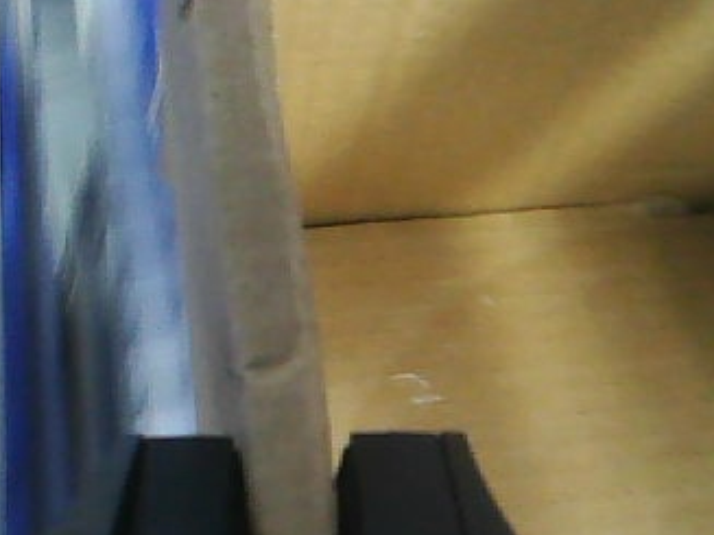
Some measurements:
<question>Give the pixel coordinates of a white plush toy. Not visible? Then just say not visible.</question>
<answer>not visible</answer>
<question>How far does the camera sit from pixel column 496, row 22? I need it in millimetres.</question>
<answer>The distance between the lens and pixel column 496, row 22 is 257 mm.</answer>
<question>From where this photo was taken, how far away is the carton at column 647, row 374? I need it in millimetres. Not visible? Then just say not visible.</question>
<answer>The picture puts the carton at column 647, row 374 at a depth of 320 mm.</answer>
